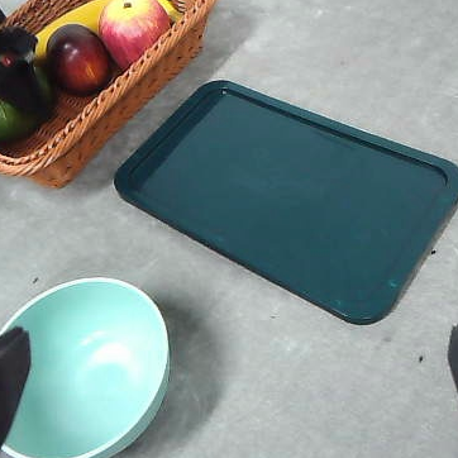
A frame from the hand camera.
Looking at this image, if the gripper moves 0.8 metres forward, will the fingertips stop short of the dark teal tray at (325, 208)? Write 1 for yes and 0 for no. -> 0
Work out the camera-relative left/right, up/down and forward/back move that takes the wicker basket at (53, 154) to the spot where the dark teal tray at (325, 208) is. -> right 0.220 metres / down 0.043 metres / back 0.002 metres
